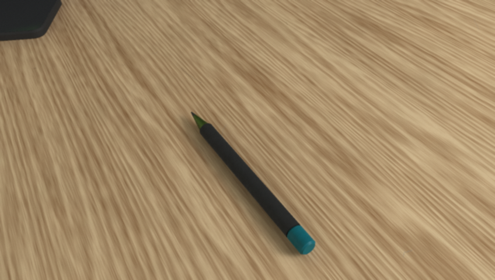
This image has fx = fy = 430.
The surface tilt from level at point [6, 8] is 0 degrees.
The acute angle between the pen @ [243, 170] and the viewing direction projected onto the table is 29 degrees.
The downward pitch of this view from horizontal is 44 degrees.
